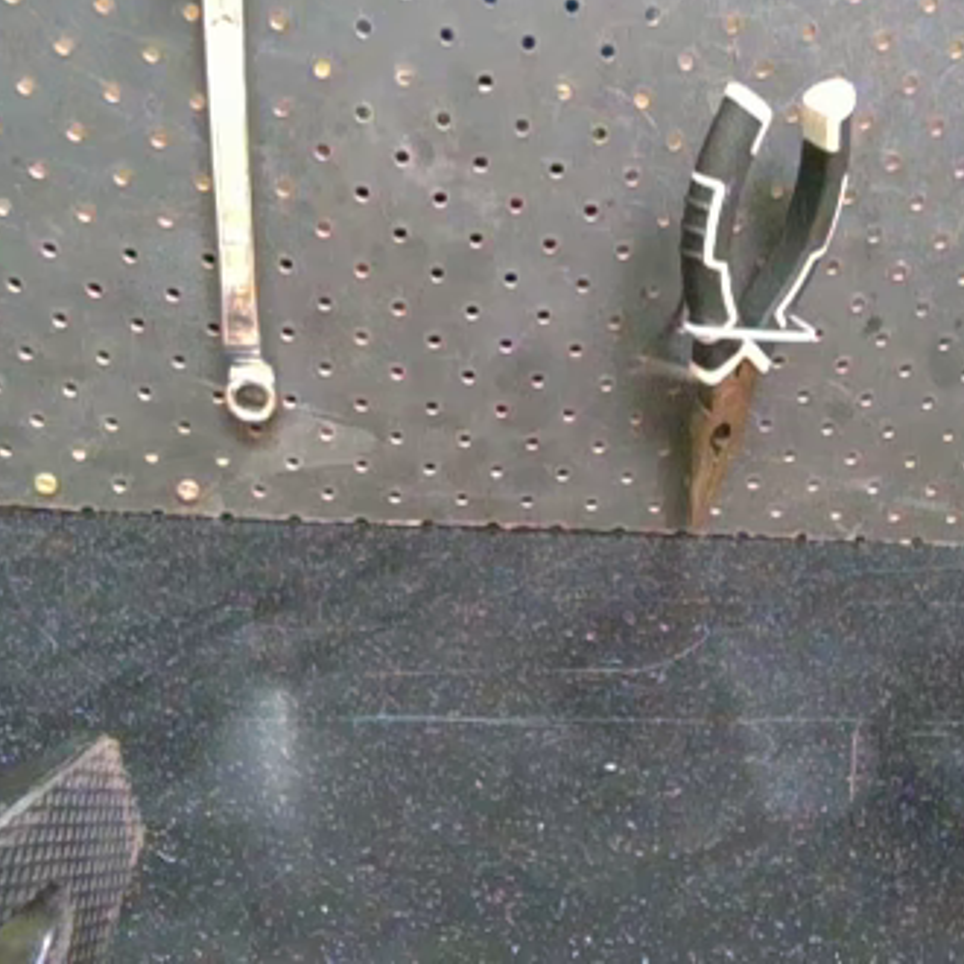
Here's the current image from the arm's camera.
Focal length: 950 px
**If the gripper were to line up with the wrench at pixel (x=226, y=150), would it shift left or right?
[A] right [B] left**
B

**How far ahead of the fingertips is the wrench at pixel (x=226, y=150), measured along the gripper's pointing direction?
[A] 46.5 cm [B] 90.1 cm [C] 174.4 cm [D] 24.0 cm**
D

